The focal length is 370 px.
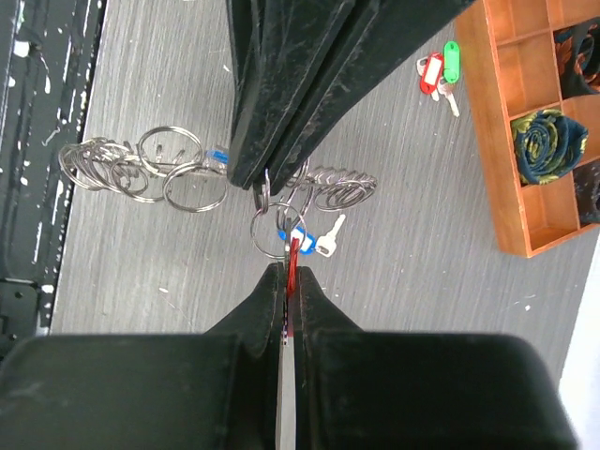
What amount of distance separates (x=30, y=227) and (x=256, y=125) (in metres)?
0.338

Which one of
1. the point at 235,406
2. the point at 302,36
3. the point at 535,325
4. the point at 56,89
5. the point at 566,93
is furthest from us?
the point at 535,325

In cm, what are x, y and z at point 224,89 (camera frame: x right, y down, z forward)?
(-7.1, -14.2, 37.2)

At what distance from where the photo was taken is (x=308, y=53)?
0.077 metres

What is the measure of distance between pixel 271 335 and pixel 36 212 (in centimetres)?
34.9

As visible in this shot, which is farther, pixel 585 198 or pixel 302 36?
pixel 585 198

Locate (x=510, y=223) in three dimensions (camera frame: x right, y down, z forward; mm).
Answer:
(275, -7, 466)

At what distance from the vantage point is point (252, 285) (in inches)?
16.02

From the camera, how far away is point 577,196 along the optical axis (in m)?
0.467

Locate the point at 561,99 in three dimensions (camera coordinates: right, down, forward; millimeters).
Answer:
(321, -156, 439)

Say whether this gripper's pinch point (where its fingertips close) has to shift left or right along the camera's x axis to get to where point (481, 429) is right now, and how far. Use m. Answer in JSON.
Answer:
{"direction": "right", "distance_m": 0.017}

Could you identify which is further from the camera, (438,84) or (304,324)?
(438,84)

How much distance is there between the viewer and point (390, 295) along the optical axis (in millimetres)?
461

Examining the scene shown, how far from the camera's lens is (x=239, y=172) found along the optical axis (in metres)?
0.110

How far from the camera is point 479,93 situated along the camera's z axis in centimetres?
44.0

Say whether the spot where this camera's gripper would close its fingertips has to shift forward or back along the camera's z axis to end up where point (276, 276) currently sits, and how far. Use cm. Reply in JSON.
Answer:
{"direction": "back", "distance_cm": 2.1}

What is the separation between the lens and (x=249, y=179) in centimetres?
11.1

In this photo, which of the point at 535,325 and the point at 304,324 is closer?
the point at 304,324

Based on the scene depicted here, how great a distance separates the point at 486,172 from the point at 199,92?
36.7cm

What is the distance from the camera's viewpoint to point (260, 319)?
0.090 m

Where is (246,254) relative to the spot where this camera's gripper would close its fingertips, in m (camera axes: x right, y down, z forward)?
(-0.051, 0.010, 0.251)

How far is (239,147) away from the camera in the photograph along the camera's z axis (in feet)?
0.345

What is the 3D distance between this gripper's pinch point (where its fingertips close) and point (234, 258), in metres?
0.256

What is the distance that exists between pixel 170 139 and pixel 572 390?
2.263ft

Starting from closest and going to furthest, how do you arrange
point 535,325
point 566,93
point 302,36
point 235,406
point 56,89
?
1. point 235,406
2. point 302,36
3. point 56,89
4. point 566,93
5. point 535,325

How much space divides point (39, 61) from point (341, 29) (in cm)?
35.9

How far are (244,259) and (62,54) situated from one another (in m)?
0.255
